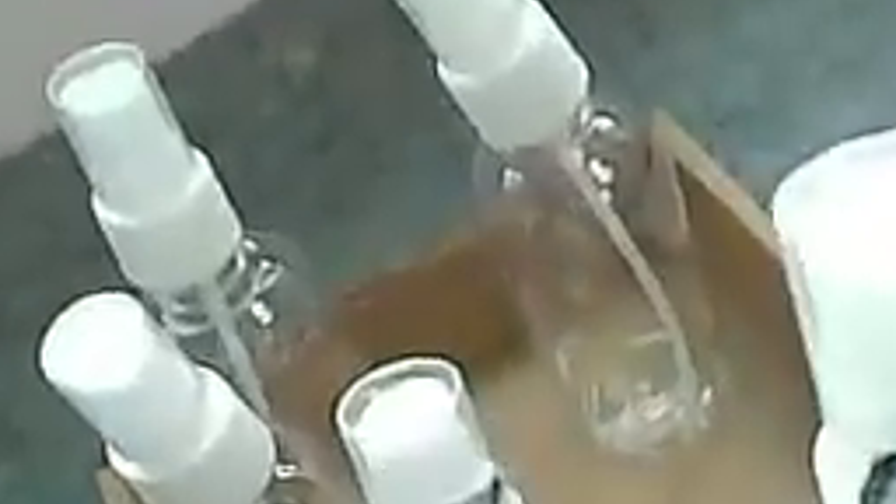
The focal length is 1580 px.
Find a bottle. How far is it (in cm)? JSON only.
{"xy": [586, 197], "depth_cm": 30.5}
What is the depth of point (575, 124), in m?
0.297
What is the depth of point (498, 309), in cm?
38.5
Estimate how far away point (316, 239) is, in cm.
43.3
